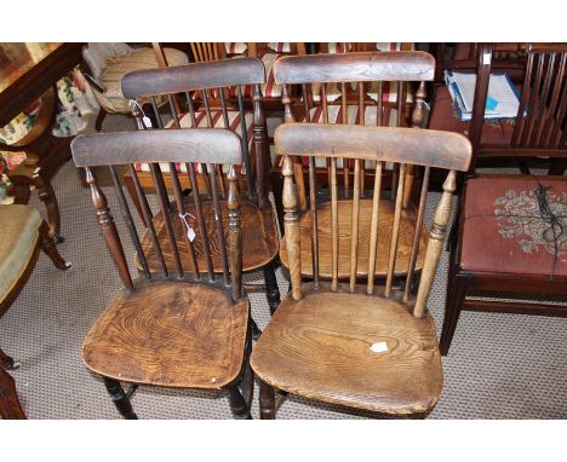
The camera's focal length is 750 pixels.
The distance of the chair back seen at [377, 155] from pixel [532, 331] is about 3.2ft.
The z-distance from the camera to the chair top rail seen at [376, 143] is 5.1ft.
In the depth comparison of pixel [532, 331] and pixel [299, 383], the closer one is pixel [299, 383].
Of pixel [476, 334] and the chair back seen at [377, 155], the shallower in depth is the chair back seen at [377, 155].
